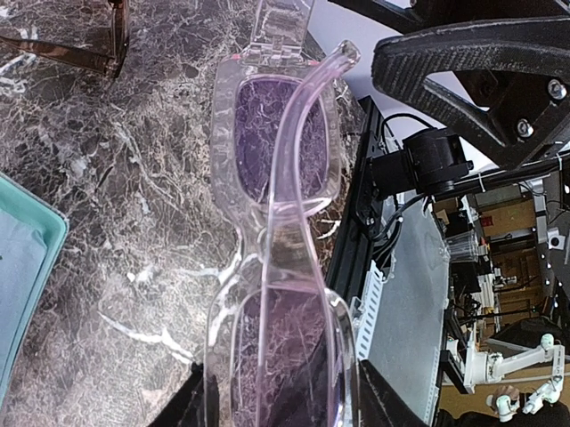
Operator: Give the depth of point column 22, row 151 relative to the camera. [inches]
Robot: 5.2 in
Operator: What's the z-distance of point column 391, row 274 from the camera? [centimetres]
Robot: 44.7 cm
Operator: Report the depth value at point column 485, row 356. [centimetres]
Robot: 72.9 cm
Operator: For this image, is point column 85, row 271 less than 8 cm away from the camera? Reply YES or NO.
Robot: NO
